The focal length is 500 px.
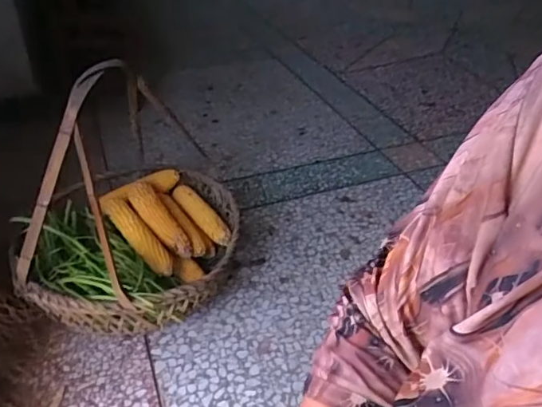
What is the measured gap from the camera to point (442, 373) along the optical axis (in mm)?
283

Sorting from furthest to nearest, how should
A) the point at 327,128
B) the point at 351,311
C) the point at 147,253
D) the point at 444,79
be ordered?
the point at 444,79
the point at 327,128
the point at 147,253
the point at 351,311

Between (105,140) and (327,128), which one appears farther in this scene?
(327,128)

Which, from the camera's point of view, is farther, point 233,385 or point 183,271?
point 183,271

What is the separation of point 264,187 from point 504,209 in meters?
1.247

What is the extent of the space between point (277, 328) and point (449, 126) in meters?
1.204

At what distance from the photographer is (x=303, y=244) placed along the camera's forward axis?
1.272 m

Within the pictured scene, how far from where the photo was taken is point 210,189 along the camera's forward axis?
120.9 cm

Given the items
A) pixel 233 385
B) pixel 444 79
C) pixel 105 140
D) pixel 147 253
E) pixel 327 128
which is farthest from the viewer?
pixel 444 79

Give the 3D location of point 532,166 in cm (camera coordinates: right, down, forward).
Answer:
(12.4, -1.8, 23.9)

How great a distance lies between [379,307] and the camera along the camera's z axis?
0.371 metres

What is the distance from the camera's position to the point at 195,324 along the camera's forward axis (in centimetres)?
105.1

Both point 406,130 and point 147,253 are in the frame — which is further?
point 406,130

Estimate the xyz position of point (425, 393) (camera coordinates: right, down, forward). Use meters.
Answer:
(0.086, 0.106, 0.282)

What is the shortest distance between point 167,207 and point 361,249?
48.6 centimetres

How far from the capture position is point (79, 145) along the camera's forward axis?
2.715 ft

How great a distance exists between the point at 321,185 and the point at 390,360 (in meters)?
1.152

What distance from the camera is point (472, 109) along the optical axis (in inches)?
80.58

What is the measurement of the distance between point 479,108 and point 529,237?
2.043 meters

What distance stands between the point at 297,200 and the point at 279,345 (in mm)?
522

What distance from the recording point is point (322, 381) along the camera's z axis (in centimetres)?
37.5

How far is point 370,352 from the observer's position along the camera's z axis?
1.229 feet

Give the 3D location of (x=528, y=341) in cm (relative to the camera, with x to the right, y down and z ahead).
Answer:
(11.6, 6.2, 22.7)
